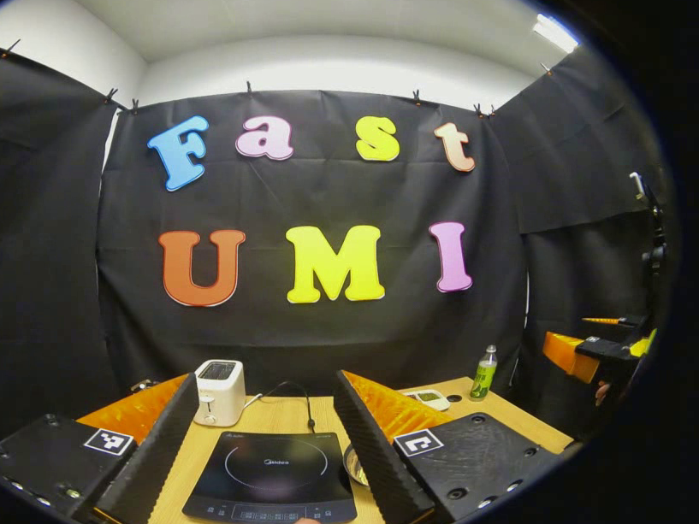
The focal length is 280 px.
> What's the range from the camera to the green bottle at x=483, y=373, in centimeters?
65.4 centimeters
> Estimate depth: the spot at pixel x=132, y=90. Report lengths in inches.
42.3 inches
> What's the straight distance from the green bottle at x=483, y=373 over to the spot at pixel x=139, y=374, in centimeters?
110.5 centimeters
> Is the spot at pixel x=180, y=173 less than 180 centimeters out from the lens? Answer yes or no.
Yes
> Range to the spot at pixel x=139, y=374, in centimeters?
66.5 centimeters
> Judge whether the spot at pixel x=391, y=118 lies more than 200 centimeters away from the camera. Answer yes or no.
No
